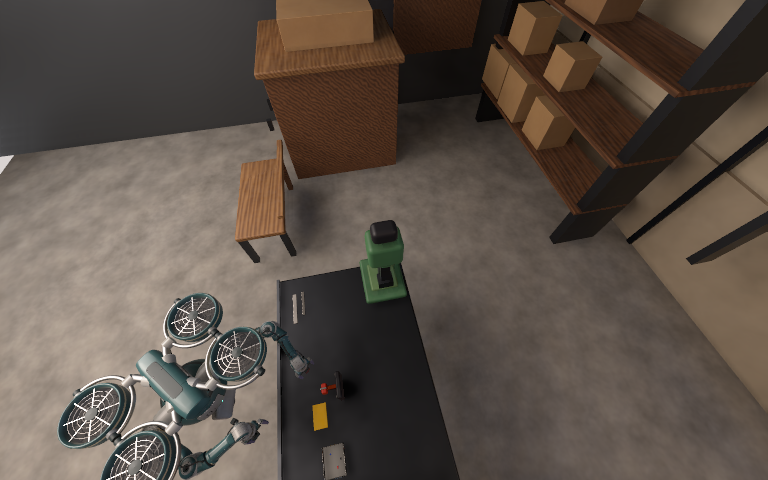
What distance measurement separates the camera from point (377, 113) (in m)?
3.345

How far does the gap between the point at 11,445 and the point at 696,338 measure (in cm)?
596.3

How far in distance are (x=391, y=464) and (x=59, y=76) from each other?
556.5 centimetres

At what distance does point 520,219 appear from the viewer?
138.13 inches

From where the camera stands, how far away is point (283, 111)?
3.100 m

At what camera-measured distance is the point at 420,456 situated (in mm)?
1623

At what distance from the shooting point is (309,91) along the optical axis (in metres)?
2.983

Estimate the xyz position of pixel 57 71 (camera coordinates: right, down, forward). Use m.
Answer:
(-3.982, -2.055, 3.557)

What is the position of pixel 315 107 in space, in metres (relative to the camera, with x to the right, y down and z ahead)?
(-0.737, -1.425, 3.136)

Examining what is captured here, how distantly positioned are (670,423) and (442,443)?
2.140m

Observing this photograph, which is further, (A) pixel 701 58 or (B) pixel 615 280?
(B) pixel 615 280

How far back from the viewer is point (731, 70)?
175.1 centimetres

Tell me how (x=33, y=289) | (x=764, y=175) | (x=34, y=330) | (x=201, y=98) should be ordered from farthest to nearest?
(x=201, y=98), (x=33, y=289), (x=34, y=330), (x=764, y=175)

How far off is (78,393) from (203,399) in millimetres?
555

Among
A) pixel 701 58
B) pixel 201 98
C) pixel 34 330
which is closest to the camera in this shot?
pixel 701 58

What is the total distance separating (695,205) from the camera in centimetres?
262.9

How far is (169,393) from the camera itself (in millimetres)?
1243

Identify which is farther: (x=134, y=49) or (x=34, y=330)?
(x=134, y=49)

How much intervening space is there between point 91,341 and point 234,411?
163.7 centimetres

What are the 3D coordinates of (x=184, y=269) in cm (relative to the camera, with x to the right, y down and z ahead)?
(-218.3, 32.3, 319.1)

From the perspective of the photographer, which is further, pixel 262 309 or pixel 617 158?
pixel 262 309

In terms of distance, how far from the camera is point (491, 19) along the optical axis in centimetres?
406.9

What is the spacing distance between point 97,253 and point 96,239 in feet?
0.734
